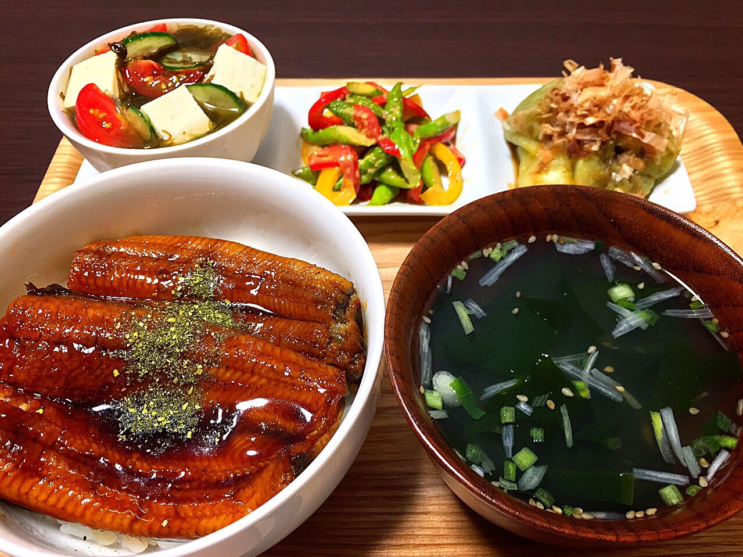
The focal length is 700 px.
**I'd like the distance from the camera to the tomato wedge at [156, 77]. (in inches)**
12.9 inches

**I'd like the distance from the camera to the point at [716, 257]. (in inches)**
8.7 inches

**I'd like the distance from the camera to the point at [499, 360]. (in inches)**
8.9 inches

**I'd like the distance from the camera to the white rectangular plate. (in inches)**
14.0 inches

**I'd like the distance from the camera to the grilled eel fillet at [223, 282]. (in inches)**
9.7 inches

**I'd like the distance from the camera to the white ceramic bowl at [207, 146]. (in inches)**
11.8 inches

**Which is the more faraway one, the tofu cube at [178, 117] or the point at [308, 346]?**
the tofu cube at [178, 117]

**Is the cucumber slice at [217, 101] farther from the camera than the point at [600, 413]?**
yes

